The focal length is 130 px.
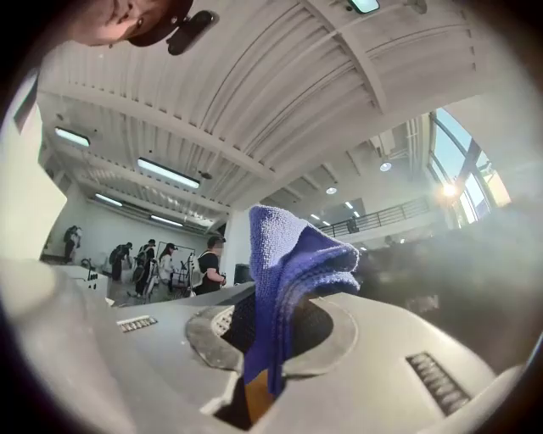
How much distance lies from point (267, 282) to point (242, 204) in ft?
9.962

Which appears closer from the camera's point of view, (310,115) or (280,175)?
(310,115)

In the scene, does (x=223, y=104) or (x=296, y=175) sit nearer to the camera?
(x=223, y=104)

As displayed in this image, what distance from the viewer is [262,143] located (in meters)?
1.741

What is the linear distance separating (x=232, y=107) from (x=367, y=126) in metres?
1.646

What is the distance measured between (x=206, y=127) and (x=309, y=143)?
1.496m

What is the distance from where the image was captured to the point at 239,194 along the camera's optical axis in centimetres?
298.3

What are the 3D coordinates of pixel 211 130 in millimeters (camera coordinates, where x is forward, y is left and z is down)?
(1503, 907, -1260)

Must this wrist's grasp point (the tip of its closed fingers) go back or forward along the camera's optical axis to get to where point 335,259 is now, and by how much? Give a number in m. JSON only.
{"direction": "back", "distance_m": 0.025}

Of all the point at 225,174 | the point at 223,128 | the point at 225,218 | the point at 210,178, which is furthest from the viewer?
the point at 225,218

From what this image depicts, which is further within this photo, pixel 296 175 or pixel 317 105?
pixel 296 175

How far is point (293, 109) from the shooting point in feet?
4.159

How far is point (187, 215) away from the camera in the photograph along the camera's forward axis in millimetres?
4006

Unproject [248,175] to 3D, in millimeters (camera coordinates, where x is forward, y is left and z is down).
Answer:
(2401, 531, -848)

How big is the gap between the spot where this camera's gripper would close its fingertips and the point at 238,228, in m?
3.245

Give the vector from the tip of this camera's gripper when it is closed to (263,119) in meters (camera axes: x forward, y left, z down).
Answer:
(1.296, 0.147, -1.332)

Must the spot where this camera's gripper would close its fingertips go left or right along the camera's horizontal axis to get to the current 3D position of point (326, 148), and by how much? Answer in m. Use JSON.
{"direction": "right", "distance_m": 0.677}

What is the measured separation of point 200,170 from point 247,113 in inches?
59.56

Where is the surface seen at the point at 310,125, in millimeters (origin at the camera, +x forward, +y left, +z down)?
(1450, -460, -1242)

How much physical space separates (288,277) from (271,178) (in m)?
2.245

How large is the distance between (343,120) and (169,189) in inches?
146.09

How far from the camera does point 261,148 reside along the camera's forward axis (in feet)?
5.969

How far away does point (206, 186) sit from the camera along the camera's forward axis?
2676mm

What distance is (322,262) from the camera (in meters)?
0.078

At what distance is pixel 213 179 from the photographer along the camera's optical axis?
2.477m

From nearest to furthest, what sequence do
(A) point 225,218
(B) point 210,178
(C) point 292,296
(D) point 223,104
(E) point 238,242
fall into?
(C) point 292,296 < (D) point 223,104 < (B) point 210,178 < (E) point 238,242 < (A) point 225,218

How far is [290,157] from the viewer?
1.957 metres
